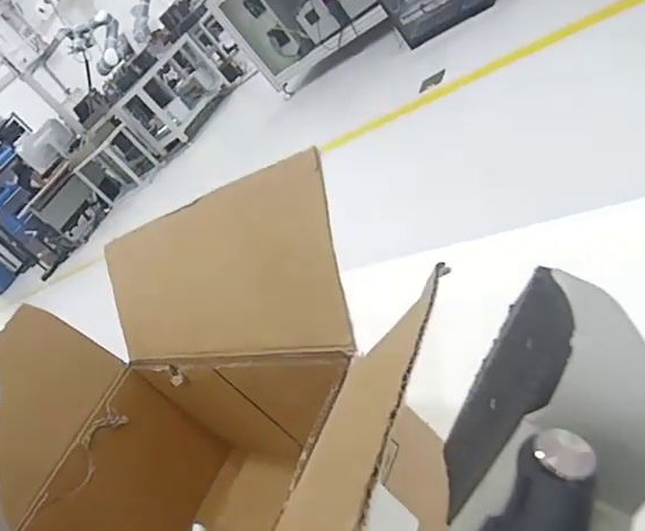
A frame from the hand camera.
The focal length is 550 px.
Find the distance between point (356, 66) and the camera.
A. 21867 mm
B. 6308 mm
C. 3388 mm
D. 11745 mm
C
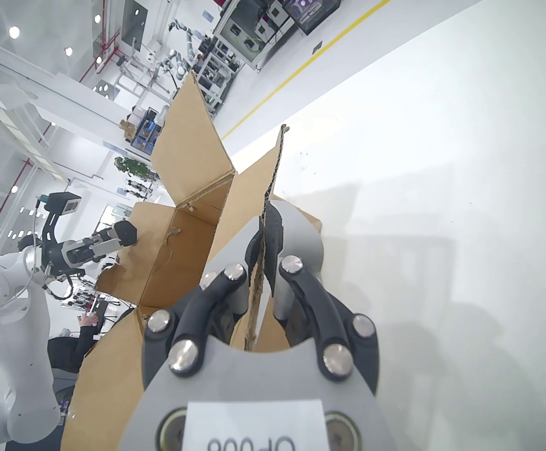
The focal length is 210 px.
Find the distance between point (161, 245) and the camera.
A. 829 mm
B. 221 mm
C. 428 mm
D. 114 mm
C
